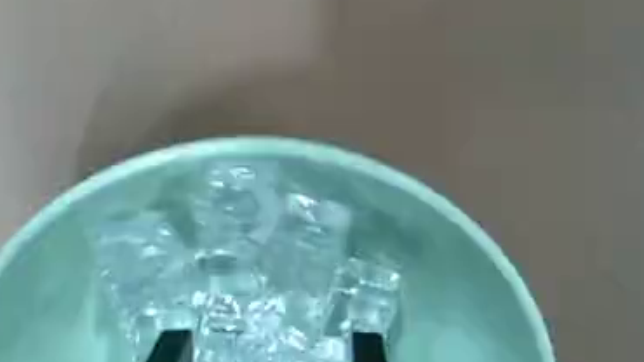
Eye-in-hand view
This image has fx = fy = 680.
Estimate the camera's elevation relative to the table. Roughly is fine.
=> 18 cm
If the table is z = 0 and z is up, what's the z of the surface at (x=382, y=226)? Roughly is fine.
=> 2 cm
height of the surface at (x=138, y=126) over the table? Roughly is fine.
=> 0 cm
